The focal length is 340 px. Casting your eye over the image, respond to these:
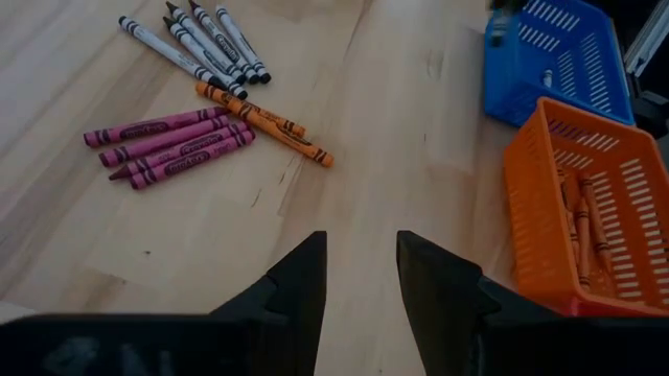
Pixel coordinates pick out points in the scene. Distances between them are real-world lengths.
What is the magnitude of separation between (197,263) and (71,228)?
2.76 inches

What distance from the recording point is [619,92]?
0.30 metres

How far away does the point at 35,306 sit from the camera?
0.17m

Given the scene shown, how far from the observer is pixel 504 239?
10.37 inches

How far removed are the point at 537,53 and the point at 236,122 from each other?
34.7cm

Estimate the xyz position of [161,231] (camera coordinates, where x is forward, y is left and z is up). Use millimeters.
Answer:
(198, 103, -24)

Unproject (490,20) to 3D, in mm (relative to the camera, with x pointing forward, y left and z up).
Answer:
(361, -166, 184)

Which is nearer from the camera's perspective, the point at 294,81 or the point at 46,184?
the point at 46,184

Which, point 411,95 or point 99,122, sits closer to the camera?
point 99,122

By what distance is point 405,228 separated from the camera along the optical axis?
24.4cm

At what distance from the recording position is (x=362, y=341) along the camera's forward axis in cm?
20.3

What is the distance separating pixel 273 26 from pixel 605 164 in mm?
318

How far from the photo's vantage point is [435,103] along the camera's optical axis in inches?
12.05

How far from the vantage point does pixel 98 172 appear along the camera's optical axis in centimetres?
20.2

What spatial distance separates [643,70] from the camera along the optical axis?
0.43 m

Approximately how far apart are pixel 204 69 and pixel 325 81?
94mm

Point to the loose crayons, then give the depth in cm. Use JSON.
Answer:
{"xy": [213, 96], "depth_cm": 24.0}

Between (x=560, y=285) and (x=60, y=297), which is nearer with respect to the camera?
(x=60, y=297)
